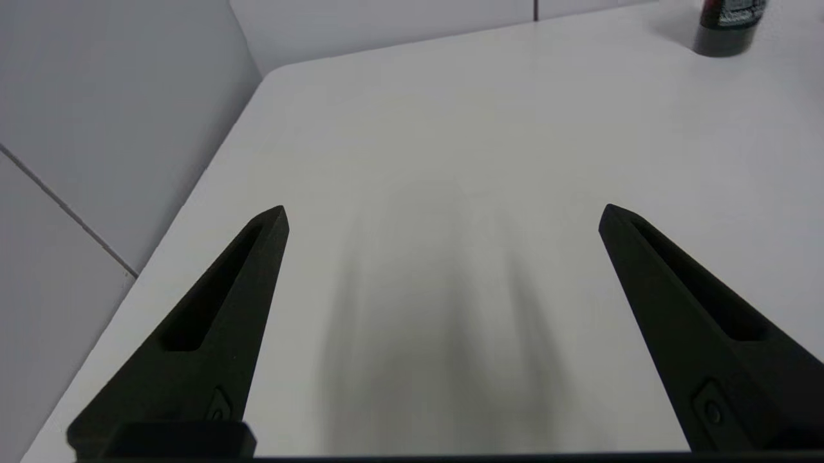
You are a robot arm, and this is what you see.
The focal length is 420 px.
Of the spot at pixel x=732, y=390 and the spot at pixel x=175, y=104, the spot at pixel x=175, y=104 is lower.
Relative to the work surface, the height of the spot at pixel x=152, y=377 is fifteen centimetres.
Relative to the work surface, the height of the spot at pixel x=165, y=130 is five centimetres.
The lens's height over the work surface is twenty-one centimetres.
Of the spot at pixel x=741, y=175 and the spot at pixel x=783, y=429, the spot at pixel x=741, y=175 is lower.
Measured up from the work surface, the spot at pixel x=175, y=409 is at fifteen centimetres.
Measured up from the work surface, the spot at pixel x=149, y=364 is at fifteen centimetres.
